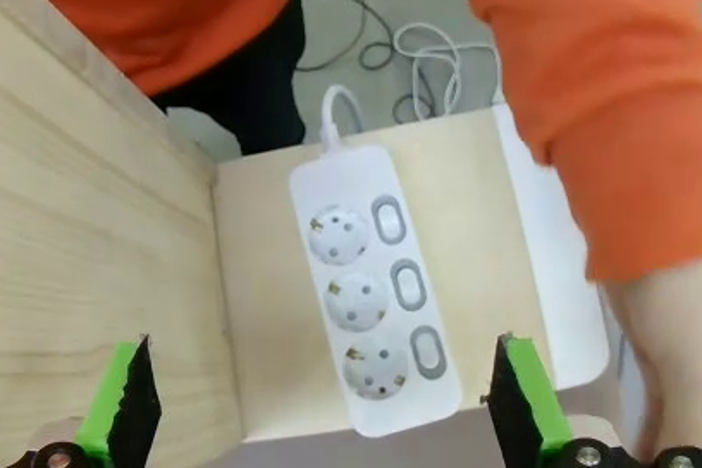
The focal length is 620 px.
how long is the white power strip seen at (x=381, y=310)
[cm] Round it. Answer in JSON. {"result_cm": 18}
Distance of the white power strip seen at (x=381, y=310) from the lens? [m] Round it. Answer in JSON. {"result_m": 0.36}
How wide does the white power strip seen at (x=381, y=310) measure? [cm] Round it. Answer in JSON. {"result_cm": 7}
